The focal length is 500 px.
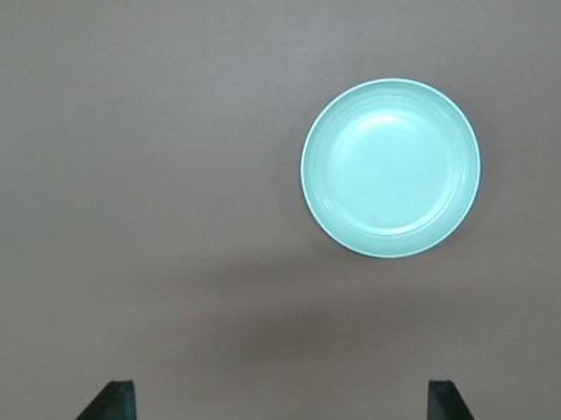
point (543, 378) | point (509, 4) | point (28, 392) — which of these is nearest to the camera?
point (509, 4)

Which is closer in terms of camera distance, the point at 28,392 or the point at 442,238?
the point at 442,238

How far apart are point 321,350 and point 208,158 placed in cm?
26.3

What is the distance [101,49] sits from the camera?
56.0 centimetres

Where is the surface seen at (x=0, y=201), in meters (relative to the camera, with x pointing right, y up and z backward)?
(-0.322, 0.011, -0.590)

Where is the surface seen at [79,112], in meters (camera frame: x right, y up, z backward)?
(-0.225, 0.110, -0.571)

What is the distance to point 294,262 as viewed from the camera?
1.906 ft

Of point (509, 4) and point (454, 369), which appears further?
point (454, 369)

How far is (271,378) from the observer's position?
60.2 cm

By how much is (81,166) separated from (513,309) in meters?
0.532

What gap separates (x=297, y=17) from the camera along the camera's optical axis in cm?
54.2

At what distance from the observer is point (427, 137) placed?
54.6cm

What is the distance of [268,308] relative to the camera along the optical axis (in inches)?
23.24

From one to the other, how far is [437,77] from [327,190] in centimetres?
17.7

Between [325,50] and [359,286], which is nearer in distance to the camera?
[325,50]

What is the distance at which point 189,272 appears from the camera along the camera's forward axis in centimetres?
59.0

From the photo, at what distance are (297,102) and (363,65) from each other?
8.5cm

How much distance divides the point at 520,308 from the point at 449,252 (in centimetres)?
11.3

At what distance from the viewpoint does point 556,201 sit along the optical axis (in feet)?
1.816

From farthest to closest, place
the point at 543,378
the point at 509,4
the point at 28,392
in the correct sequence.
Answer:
the point at 28,392
the point at 543,378
the point at 509,4

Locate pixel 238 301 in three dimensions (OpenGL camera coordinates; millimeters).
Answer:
(-49, -109, -591)

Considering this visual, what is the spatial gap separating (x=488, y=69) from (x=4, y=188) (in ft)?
1.864

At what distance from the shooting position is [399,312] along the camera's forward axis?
582 millimetres
